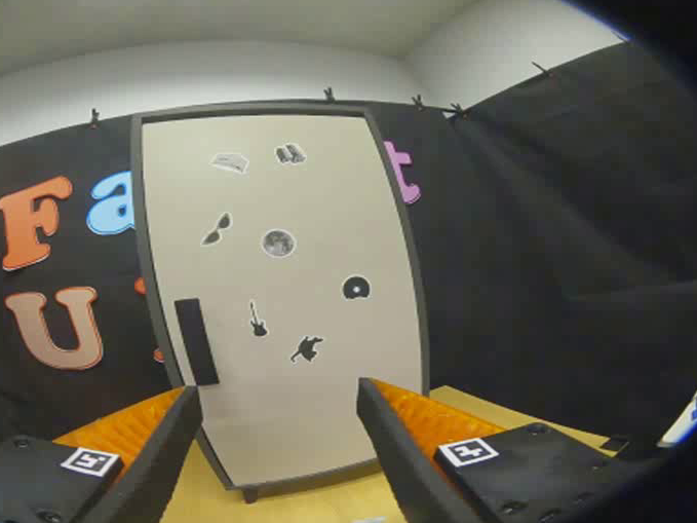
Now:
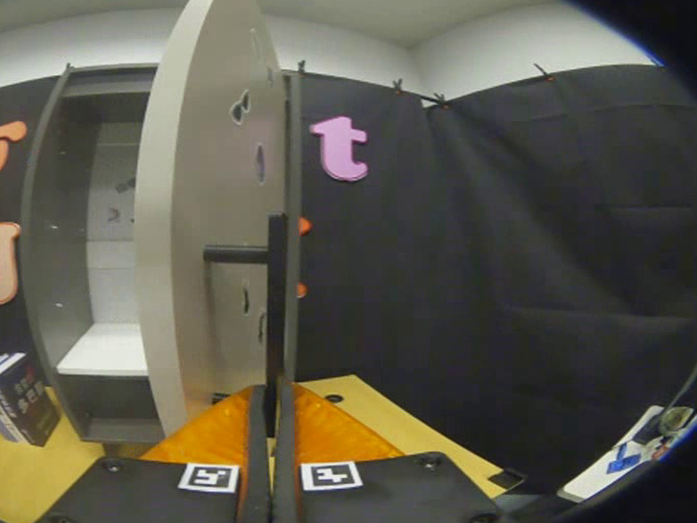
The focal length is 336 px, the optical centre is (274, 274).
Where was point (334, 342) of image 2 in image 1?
hidden
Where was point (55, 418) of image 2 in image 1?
hidden
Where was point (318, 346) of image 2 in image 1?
hidden
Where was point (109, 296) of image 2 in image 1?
hidden
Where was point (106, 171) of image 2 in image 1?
hidden
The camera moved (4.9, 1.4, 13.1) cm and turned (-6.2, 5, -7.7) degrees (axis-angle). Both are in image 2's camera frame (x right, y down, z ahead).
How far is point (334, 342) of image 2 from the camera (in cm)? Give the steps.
In image 1: hidden, so can't triangulate
Estimated depth ≈ 108.7 cm
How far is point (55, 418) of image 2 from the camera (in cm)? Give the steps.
In image 1: hidden, so can't triangulate
Estimated depth ≈ 65.5 cm
